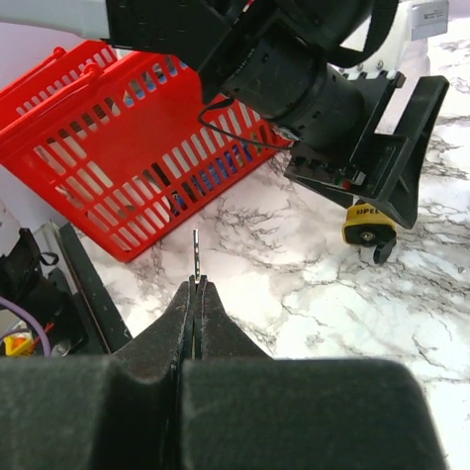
Question: Estimate the left/right move needed to align the gripper with the red basket at [97, 131].
Answer: left: 125 millimetres

Question: How far does the hand need to go straight ahead to be even with the red basket at [97, 131]?
Answer: 295 millimetres

